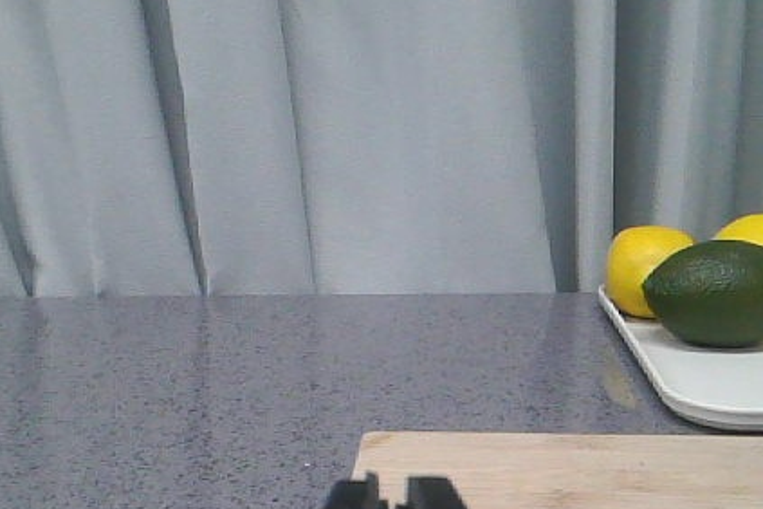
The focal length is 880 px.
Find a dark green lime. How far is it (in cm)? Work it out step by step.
Location: (720, 293)
Endpoints: (720, 240), (720, 345)
Apparent size = 345 − 240 = 105 px
Real size ≈ 6.2 cm
Distance from the camera = focal length × real size ÷ apparent size = 880 × 6.2 ÷ 105 = 52.0 cm
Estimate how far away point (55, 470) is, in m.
0.407
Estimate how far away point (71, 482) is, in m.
0.394
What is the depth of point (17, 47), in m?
0.656
